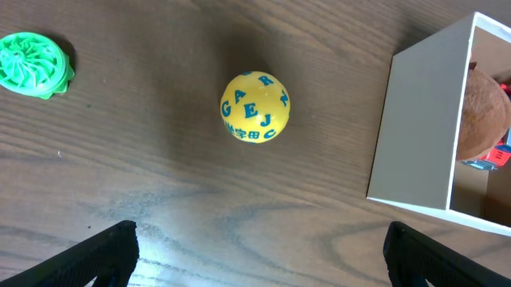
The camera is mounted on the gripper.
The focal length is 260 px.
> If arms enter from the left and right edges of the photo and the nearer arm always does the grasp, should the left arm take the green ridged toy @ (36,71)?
yes
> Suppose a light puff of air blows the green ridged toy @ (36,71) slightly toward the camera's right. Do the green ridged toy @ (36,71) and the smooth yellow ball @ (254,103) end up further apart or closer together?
closer together
